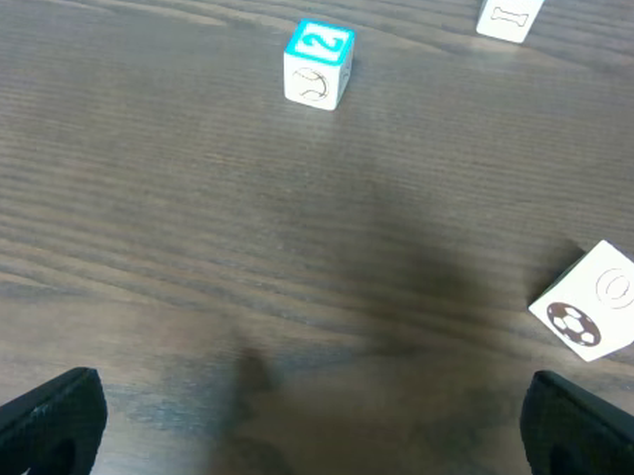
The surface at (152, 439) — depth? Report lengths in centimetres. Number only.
16.6

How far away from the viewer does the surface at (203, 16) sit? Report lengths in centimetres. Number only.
28.0

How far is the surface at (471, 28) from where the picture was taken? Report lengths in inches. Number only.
11.1

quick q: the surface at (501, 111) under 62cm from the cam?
yes

